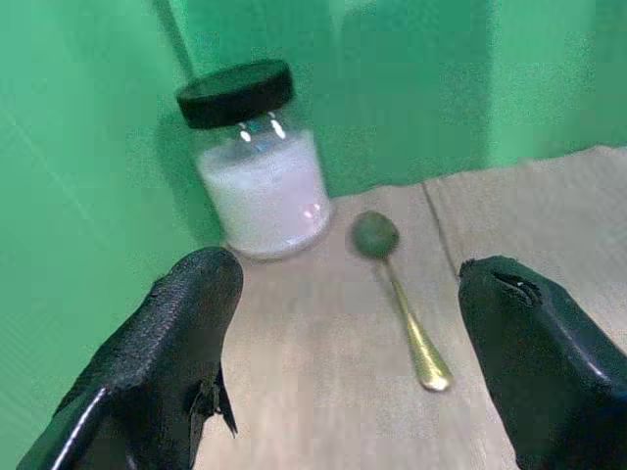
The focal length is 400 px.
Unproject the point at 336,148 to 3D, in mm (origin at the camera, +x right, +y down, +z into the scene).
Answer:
(21, -91, 423)

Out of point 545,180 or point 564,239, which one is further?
point 545,180

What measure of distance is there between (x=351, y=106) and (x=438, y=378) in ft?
0.867

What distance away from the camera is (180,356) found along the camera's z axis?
2.64 inches

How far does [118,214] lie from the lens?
11.92 inches

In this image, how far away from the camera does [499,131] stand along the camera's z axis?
0.398 m

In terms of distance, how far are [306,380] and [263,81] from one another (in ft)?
0.727

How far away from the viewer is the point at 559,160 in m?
0.404

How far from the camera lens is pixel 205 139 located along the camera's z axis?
33.6cm

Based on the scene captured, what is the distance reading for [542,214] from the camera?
0.349m

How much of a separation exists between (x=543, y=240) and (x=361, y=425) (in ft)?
0.688

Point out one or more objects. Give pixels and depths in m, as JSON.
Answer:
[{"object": "spoon", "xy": [400, 296], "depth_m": 0.316}]

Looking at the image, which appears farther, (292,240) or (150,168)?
(292,240)

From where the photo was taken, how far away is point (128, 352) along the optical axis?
0.203 ft

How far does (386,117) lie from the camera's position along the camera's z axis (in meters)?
0.398

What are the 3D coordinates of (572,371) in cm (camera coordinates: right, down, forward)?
(4.0, 2.1, 6.2)

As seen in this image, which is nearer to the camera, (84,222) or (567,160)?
(84,222)

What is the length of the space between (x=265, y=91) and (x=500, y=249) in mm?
228
